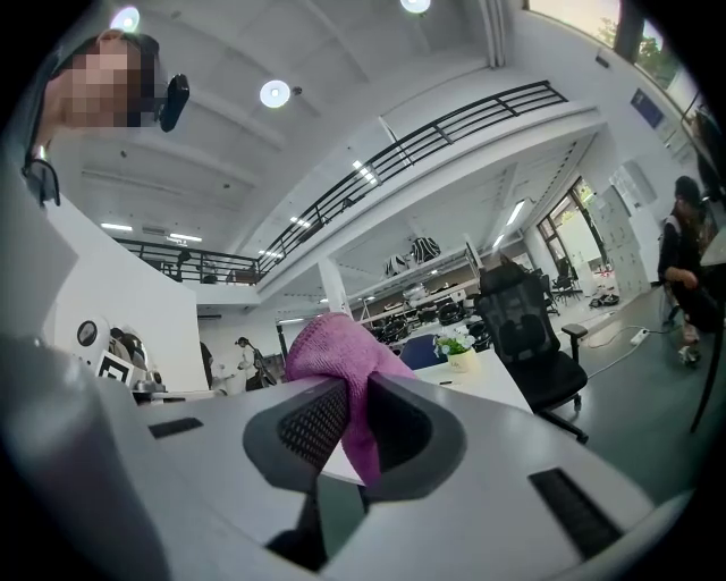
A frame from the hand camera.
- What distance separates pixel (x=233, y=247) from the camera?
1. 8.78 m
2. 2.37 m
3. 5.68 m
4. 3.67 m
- 3
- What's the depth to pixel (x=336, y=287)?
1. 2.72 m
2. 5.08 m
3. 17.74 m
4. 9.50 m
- 1
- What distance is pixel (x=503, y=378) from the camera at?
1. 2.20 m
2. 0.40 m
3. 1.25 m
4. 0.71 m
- 2
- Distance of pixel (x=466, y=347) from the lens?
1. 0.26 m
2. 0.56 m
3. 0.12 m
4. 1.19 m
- 2
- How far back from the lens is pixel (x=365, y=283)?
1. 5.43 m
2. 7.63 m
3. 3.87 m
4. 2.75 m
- 1
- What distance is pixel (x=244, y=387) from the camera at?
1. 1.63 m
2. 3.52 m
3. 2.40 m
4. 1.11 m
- 2
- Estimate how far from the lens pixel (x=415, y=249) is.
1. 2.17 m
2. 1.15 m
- 1
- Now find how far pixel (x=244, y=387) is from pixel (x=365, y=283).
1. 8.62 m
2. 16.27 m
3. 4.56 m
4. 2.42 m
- 3
